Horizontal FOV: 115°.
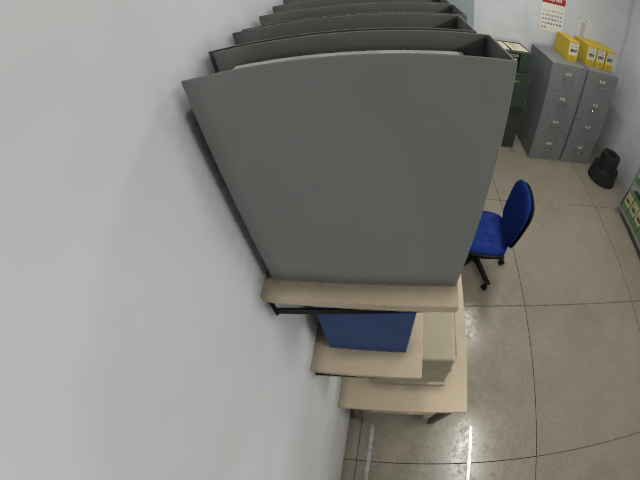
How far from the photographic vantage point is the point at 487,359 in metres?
2.06

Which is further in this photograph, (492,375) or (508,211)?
(508,211)

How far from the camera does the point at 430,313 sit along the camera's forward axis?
3.581ft

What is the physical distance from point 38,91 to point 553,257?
334.8 cm

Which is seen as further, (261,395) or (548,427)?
(548,427)

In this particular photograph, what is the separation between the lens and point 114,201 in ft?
0.66

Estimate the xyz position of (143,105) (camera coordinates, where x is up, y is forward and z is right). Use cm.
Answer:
(11.1, 21.9, -14.6)

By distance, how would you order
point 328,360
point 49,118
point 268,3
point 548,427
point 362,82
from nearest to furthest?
point 49,118 → point 362,82 → point 268,3 → point 328,360 → point 548,427

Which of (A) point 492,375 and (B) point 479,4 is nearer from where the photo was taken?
(A) point 492,375

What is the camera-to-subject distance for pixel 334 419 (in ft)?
4.27

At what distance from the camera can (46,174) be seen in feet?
0.46

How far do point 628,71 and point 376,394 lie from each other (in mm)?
4690

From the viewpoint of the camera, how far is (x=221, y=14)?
0.31 meters

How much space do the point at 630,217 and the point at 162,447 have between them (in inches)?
165.00

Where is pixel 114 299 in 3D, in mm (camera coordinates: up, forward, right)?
(-45, 202, -154)

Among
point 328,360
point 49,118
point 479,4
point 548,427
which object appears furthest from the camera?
point 479,4

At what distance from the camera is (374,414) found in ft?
6.49

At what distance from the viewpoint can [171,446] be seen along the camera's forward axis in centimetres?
24.7

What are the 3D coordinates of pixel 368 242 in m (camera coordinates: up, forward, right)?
(-0.003, 0.384, 0.059)

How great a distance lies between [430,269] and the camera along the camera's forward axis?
1.346 feet

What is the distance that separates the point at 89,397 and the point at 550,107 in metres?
4.12

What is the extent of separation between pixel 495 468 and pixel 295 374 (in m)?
1.97

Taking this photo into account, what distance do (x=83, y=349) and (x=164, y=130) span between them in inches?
7.62
